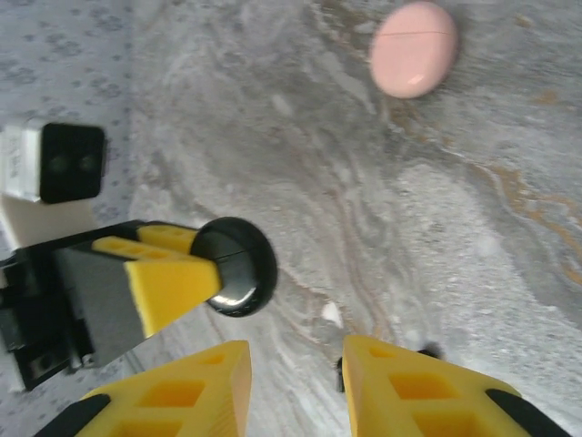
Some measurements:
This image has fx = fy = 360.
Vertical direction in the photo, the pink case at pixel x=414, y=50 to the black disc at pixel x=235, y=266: down.
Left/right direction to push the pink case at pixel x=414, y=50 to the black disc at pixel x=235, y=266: left.
